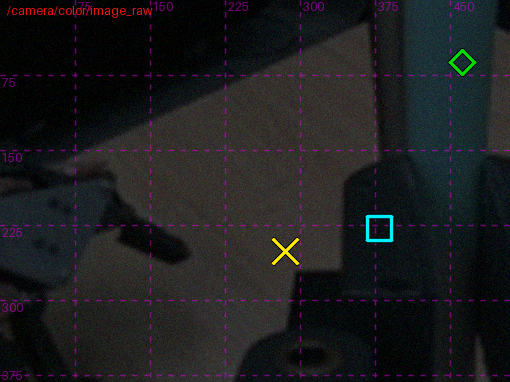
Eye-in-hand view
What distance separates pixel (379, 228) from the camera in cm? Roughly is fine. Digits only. 9
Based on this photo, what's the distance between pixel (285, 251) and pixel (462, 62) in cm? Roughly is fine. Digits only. 48
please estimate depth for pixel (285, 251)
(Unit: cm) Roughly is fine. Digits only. 56
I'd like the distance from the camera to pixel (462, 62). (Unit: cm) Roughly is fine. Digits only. 9
